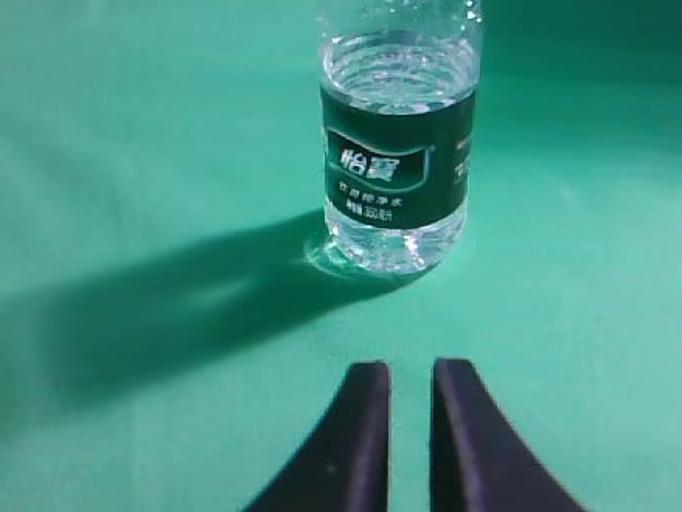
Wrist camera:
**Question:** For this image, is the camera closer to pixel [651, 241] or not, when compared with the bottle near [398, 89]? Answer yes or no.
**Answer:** no

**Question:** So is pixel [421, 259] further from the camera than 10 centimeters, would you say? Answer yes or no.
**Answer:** yes

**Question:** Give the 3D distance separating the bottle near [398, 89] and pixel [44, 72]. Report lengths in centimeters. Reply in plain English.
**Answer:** The distance separating the bottle near [398, 89] and pixel [44, 72] is roughly 27.6 centimeters.

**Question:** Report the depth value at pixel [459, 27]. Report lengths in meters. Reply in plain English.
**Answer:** The distance between the lens and pixel [459, 27] is 0.254 meters.

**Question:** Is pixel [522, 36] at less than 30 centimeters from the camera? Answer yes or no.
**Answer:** no

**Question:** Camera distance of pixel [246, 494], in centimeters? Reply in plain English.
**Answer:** Pixel [246, 494] sits 25.1 centimeters from the camera.

